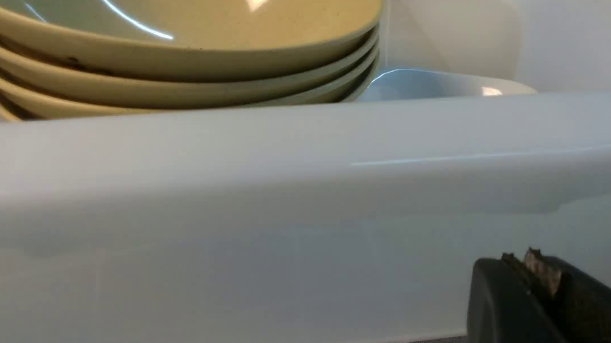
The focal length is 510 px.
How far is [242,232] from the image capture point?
5.42 inches

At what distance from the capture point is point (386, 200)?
134 millimetres

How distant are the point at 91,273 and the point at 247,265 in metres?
0.045

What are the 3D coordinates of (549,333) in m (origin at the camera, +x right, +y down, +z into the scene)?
(0.041, 0.027, 0.085)

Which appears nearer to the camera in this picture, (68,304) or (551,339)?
(551,339)

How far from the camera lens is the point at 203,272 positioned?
0.534 ft

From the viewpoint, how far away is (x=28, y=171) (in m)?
0.124

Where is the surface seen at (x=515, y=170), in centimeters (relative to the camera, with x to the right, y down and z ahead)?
(5.4, 0.0, 13.0)

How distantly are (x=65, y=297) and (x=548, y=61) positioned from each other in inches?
11.87

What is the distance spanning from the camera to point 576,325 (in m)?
0.091

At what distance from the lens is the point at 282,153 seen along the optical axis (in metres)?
0.128

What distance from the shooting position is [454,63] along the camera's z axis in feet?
1.475

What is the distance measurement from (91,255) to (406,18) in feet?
1.556

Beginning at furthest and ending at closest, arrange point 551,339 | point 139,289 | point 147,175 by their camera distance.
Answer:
1. point 139,289
2. point 147,175
3. point 551,339

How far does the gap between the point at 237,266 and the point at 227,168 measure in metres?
0.049

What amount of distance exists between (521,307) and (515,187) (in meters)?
0.049

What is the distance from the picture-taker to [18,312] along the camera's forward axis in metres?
0.165

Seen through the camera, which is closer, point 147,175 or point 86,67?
point 147,175

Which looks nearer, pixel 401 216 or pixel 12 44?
pixel 401 216

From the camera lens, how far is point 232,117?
0.451ft

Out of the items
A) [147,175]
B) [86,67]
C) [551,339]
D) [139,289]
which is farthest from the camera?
[86,67]

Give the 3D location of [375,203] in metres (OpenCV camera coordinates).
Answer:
(0.018, 0.009, 0.135)

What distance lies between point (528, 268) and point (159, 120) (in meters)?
0.097
